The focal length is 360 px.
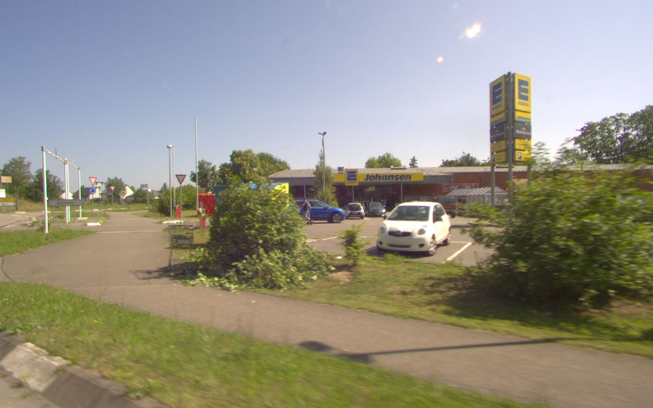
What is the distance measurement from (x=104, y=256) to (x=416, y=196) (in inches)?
1880

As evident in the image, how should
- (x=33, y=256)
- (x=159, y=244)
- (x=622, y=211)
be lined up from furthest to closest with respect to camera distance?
1. (x=159, y=244)
2. (x=33, y=256)
3. (x=622, y=211)

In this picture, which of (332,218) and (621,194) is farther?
(332,218)

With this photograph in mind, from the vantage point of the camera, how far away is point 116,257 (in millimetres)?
10749

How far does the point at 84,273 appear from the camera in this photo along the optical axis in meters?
8.37

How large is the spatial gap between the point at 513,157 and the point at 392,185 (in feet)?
112

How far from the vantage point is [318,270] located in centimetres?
884

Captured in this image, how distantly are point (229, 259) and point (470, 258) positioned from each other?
6.83 meters

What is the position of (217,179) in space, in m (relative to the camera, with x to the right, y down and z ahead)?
(-21.45, -4.62, 70.84)

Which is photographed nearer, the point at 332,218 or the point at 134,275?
the point at 134,275

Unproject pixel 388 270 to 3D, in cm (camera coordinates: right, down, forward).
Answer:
(150, 157, 889)

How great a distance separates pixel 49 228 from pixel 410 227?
16746 millimetres

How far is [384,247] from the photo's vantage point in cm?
1097

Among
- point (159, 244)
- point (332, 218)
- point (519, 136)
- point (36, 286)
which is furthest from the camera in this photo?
point (332, 218)

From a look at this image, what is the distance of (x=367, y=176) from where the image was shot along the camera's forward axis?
47940mm

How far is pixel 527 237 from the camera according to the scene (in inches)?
262

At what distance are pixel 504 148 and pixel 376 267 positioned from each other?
1450cm

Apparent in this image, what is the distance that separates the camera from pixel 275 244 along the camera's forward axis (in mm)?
8909

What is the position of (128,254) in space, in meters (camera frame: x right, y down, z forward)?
(-6.26, 1.52, 11.29)

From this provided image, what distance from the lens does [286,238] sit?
8699 mm

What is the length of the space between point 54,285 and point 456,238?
13.4 meters

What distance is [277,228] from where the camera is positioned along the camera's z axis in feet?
29.3

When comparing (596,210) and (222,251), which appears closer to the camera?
(596,210)
